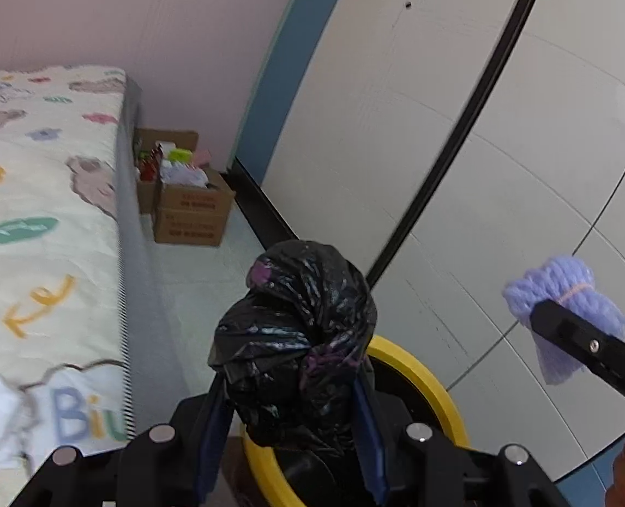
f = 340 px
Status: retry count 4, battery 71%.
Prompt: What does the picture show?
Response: A gripper holds a black plastic bag over a yellow-rimmed bin, between a bed and white panels, with another gripper holding something lilac at the right.

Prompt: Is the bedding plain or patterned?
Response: Patterned

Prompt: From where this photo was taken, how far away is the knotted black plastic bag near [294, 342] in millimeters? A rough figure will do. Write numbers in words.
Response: ninety-two millimetres

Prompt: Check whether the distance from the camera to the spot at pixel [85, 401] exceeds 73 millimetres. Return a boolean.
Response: true

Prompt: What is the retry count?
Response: 4 retries

